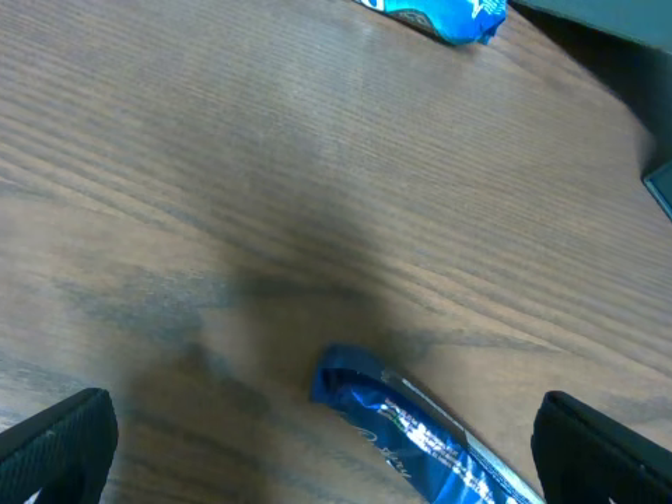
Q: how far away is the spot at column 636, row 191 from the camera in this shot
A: 29.2 centimeters
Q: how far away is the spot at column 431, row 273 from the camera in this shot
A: 23.0 centimeters
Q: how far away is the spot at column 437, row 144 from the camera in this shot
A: 26.3 centimeters
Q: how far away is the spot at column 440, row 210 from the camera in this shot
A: 24.6 centimeters
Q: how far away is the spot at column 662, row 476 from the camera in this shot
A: 6.2 centimeters
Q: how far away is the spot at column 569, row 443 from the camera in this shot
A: 8.3 centimeters
